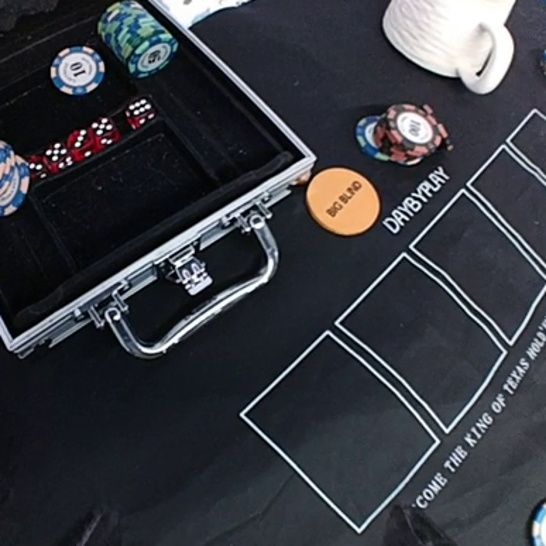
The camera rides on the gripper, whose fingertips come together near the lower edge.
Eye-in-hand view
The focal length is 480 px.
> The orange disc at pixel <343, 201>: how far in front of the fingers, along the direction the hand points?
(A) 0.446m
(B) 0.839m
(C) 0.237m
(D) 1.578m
(C) 0.237m
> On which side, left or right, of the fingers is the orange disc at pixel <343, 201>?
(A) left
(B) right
(B) right
